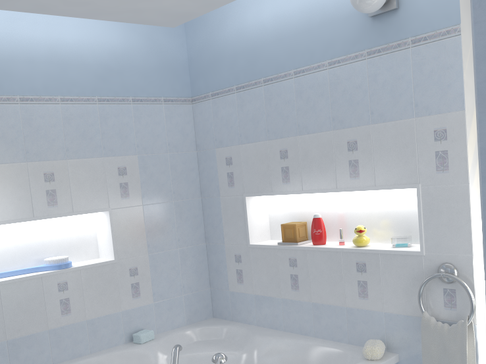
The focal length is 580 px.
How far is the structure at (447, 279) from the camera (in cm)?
281.8
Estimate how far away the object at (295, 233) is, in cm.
369.0
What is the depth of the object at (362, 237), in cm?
328.5
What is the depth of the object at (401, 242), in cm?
312.4
